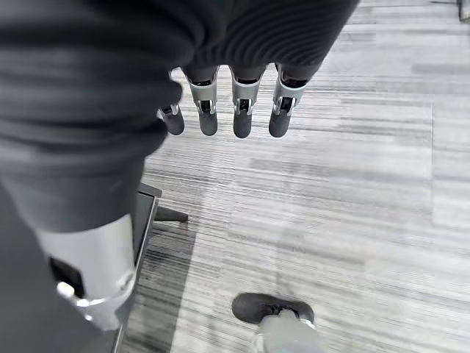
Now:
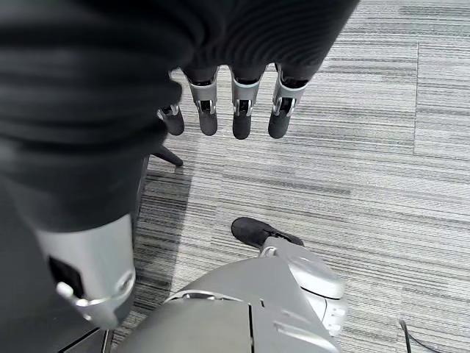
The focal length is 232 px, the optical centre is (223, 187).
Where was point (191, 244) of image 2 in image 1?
[192, 309]
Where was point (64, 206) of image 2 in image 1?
on the gripper
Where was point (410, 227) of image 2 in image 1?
[431, 310]
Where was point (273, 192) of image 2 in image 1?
[280, 256]
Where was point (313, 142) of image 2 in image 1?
[322, 204]
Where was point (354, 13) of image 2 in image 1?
[365, 75]
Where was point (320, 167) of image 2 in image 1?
[331, 233]
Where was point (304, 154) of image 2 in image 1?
[313, 216]
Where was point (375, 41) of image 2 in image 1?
[387, 104]
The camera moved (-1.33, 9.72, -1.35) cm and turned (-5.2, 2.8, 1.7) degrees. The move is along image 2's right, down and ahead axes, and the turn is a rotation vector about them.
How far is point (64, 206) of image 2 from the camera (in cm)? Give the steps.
In image 1: it moves with the camera, so can't triangulate
Estimated depth ≈ 5.9 cm
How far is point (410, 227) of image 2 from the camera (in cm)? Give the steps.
In image 1: (431, 310)
Lens distortion: small
With the camera's turn undone = (431, 310) rotated by (5.2, -2.8, -1.7) degrees = (407, 274)
Shift in y = 274 - 227 = 47 px
Pixels from centre = 274 - 187 = 87 px
Depth = (focal length * move down - pixels from centre * move ahead) / shift = (232 * 9.72 - 87 * (-1.35)) / 47 = (2255.04 - (-117.45)) / 47 = 2372.49 / 47 = 50.5 cm
